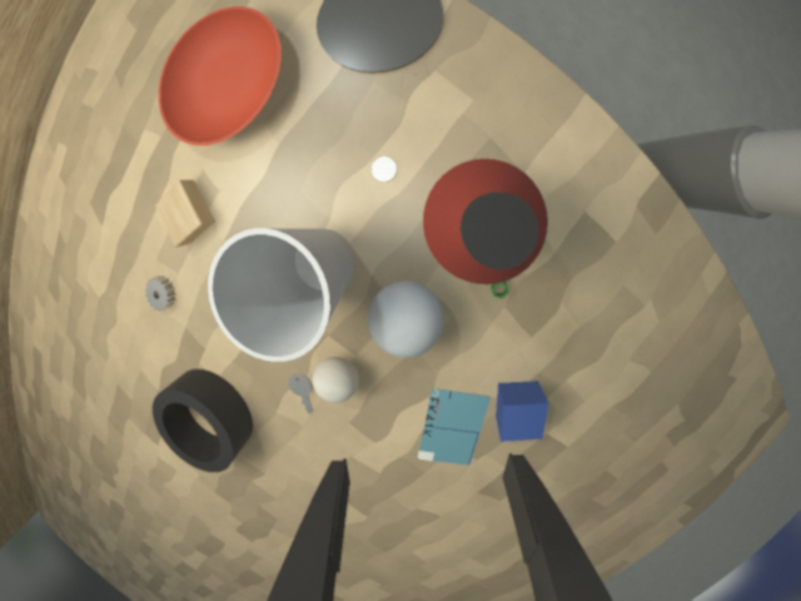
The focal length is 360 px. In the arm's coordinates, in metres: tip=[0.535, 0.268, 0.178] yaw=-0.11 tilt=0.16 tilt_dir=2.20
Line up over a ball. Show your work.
Ball: pixel (406, 319)
Where the gripper would land: (435, 341)
Gap right in the picture ≈ -0.019 m
Gap up in the picture ≈ 0.020 m
Picture right, in the arm's axes = (cos(yaw), sin(yaw)) = (cos(-0.11), sin(-0.11)) = (0.994, -0.110)
Picture up, in the arm's axes = (-sin(yaw), cos(yaw)) = (0.110, 0.994)
Move = gap right × picture right + gap up × picture up = -0.019 × (0.994, -0.110) + 0.020 × (0.110, 0.994) = (-0.017, 0.022) m
New position = tip + move = (0.535, 0.268) + (-0.017, 0.022) = (0.518, 0.290) m
Distance to move = √((-0.017)² + 0.022²) = 0.028 m
Lined up already (within 0.02 m)? 0.028 ≥ 0.02, so no
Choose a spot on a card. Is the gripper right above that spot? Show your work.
Card: pixel (452, 426)
Where the gripper would land: (435, 341)
Gap right in the picture ≈ 0.018 m
Gap up in the picture ≈ -0.106 m
Picture right, in the arm's axes = (cos(yaw), sin(yaw)) = (cos(-0.11), sin(-0.11)) = (0.994, -0.110)
Picture up, in the arm's axes = (-sin(yaw), cos(yaw)) = (0.110, 0.994)
Move = gap right × picture right + gap up × picture up = 0.018 × (0.994, -0.110) + (-0.106) × (0.110, 0.994) = (0.006, -0.107) m
New position = tip + move = (0.535, 0.268) + (0.006, -0.107) = (0.541, 0.161) m
Distance to move = √(0.006² + (-0.107)²) = 0.107 m
Lined up (within 0.02 m)? 0.107 ≥ 0.02, so no
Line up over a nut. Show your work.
Nut: pixel (499, 294)
Where the gripper would land: (435, 341)
Gap right in the picture ≈ 0.051 m
Gap up in the picture ≈ 0.025 m
Picture right, in the arm's axes = (cos(yaw), sin(yaw)) = (cos(-0.11), sin(-0.11)) = (0.994, -0.110)
Picture up, in the arm's axes = (-sin(yaw), cos(yaw)) = (0.110, 0.994)
Move = gap right × picture right + gap up × picture up = 0.051 × (0.994, -0.110) + 0.025 × (0.110, 0.994) = (0.053, 0.019) m
New position = tip + move = (0.535, 0.268) + (0.053, 0.019) = (0.588, 0.287) m
Distance to move = √(0.053² + 0.019²) = 0.056 m
Lined up already (within 0.02 m)? 0.056 ≥ 0.02, so no
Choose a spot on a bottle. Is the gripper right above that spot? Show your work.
Bottle: pixel (486, 222)
Where the gripper would land: (435, 341)
Gap right in the picture ≈ 0.019 m
Gap up in the picture ≈ 0.092 m
Picture right, in the arm's axes = (cos(yaw), sin(yaw)) = (cos(-0.11), sin(-0.11)) = (0.994, -0.110)
Picture up, in the arm's axes = (-sin(yaw), cos(yaw)) = (0.110, 0.994)
Move = gap right × picture right + gap up × picture up = 0.019 × (0.994, -0.110) + 0.092 × (0.110, 0.994) = (0.029, 0.089) m
New position = tip + move = (0.535, 0.268) + (0.029, 0.089) = (0.564, 0.357) m
Distance to move = √(0.029² + 0.089²) = 0.094 m
Lined up (within 0.02 m)? 0.094 ≥ 0.02, so no
